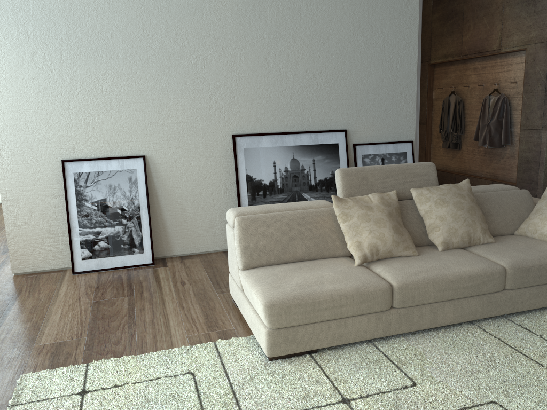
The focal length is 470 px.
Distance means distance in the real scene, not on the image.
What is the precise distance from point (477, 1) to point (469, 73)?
97 cm

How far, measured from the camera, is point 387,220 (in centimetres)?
310

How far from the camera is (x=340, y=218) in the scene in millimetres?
3092

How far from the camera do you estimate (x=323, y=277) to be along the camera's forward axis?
109 inches

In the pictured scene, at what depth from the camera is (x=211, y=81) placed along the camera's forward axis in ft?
14.3

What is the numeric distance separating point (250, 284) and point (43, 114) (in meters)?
2.51

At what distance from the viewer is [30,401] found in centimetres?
229

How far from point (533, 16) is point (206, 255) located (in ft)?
15.5

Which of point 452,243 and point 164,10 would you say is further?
point 164,10

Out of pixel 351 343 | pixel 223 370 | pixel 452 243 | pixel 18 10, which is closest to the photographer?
pixel 223 370

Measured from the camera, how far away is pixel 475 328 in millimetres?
2879

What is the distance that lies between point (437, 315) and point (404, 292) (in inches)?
11.8

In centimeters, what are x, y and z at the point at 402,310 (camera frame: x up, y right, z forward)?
(-62, 75, 276)

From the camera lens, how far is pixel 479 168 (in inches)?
271

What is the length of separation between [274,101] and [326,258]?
6.52ft

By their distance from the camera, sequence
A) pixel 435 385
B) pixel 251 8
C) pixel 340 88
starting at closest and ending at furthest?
pixel 435 385
pixel 251 8
pixel 340 88

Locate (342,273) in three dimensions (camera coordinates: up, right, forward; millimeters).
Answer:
(-408, 411, 2837)

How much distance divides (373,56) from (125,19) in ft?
7.82

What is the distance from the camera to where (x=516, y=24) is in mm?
5879

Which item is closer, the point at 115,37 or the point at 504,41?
the point at 115,37

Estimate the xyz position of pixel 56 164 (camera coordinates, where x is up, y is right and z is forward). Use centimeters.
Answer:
(35, -188, 410)

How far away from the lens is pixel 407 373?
242 cm

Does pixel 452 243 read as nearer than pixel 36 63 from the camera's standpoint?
Yes
